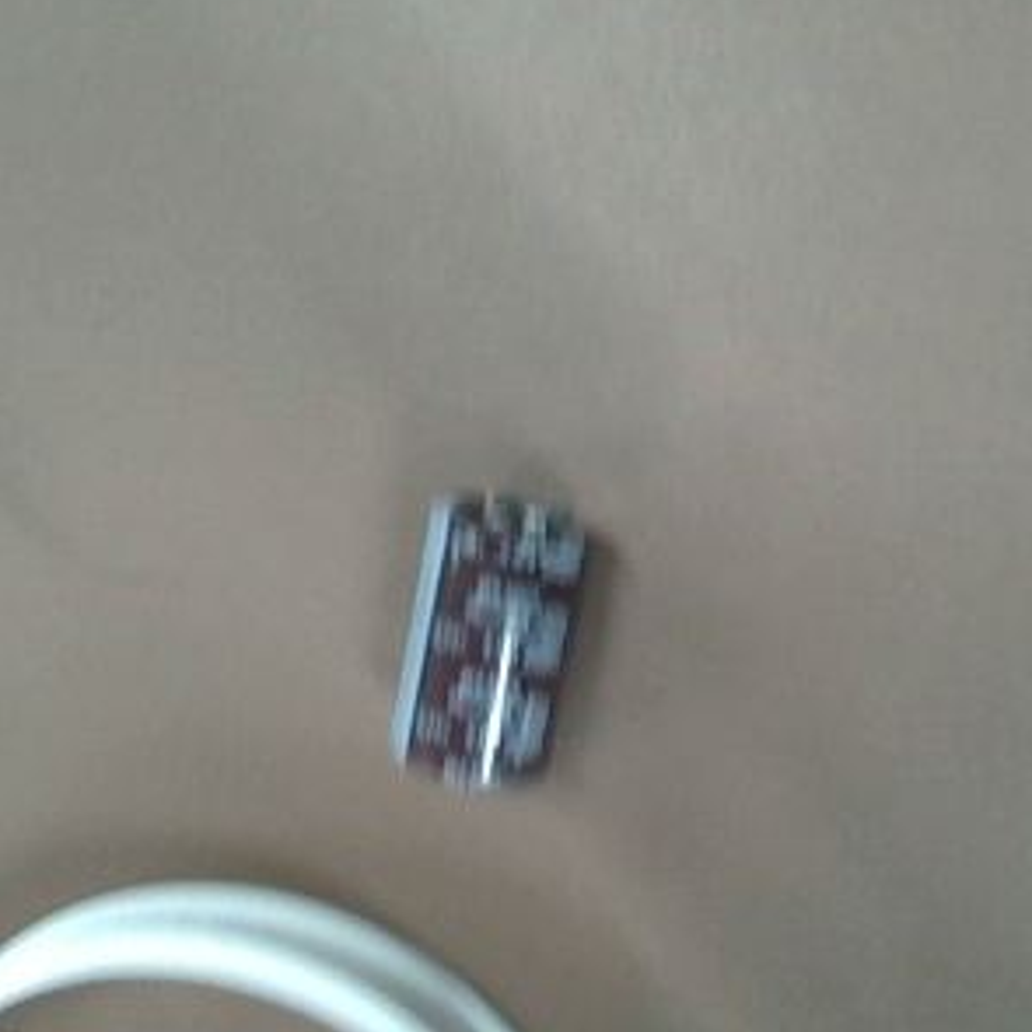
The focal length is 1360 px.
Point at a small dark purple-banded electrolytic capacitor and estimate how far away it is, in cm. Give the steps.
Position in the image: (502, 638)
Opposite edges: (460, 786), (517, 501)
Apparent size = sqrt((517 - 460)^2 + (786 - 501)^2) = 291 px
Real size: about 5.1 cm
Depth = focal length * real size / apparent size = 1360 * 5.1 / 291 = 23.8 cm
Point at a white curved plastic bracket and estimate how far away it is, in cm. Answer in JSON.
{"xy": [327, 995], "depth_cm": 25.4}
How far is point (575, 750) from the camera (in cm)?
25.9
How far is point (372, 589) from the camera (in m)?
0.26
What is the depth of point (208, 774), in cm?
27.3
